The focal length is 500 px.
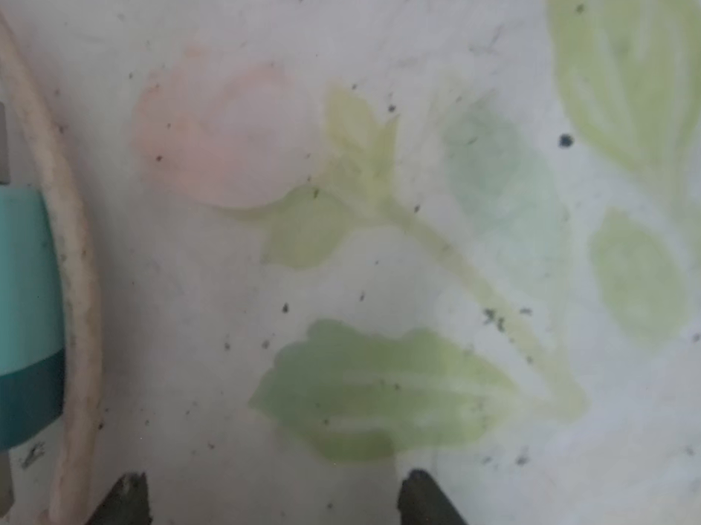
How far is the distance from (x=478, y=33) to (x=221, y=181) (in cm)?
6.3

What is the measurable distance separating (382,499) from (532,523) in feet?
0.10

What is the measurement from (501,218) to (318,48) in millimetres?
52

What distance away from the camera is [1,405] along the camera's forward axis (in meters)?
0.08

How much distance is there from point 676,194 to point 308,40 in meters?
0.08

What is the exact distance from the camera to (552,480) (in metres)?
0.11

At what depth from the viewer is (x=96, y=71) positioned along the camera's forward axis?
0.11m

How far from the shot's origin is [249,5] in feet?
0.35

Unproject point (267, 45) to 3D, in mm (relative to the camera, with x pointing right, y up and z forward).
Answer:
(-19, 46, 108)

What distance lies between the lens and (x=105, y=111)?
0.11 m

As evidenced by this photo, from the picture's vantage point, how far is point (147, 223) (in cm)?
10.7

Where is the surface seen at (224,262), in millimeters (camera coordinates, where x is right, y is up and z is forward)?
(-28, 0, 108)

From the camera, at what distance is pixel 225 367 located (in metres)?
0.11

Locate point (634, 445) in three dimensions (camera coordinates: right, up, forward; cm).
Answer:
(5.4, -3.3, 11.1)

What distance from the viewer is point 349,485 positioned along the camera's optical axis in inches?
4.31

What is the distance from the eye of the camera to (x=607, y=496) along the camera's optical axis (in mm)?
111

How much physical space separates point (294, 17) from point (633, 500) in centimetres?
11.6

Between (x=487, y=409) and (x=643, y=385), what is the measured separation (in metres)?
0.03
